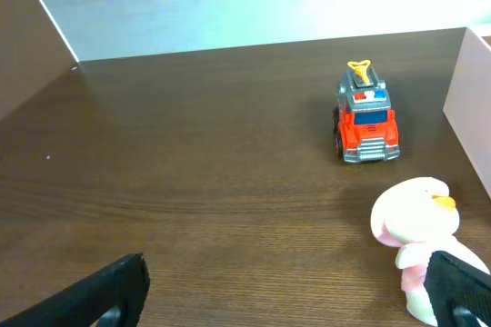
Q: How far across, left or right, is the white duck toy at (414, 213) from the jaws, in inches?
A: 3.6 inches right
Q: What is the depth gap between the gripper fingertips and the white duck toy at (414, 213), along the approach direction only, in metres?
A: 0.106 metres
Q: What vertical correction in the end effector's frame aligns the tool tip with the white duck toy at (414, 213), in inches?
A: 2.1 inches down
